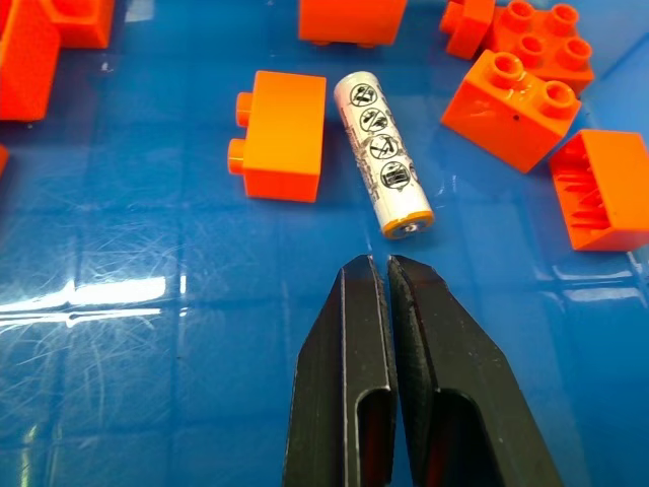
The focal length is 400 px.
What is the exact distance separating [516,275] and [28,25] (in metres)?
0.161

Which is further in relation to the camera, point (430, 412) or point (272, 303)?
point (272, 303)

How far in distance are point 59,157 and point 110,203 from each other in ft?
0.075

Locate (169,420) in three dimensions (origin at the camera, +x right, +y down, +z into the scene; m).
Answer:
(-0.037, 0.044, 0.098)

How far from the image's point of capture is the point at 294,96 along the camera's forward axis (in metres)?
0.117

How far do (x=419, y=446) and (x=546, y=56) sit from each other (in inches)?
5.37

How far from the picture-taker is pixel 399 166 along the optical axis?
0.380ft

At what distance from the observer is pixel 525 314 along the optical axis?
11.6cm

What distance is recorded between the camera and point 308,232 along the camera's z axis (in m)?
0.119

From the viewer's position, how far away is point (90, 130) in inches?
4.95

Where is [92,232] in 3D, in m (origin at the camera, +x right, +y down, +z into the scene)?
(-0.065, -0.003, 0.114)

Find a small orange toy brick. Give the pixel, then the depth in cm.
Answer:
(285, 148), 11.0 cm

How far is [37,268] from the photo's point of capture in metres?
0.108

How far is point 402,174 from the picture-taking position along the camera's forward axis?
11.5cm

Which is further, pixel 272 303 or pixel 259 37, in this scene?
pixel 259 37

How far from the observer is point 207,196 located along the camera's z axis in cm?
12.1

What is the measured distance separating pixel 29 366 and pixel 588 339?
15.2 centimetres

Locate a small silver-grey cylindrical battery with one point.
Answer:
(382, 153)
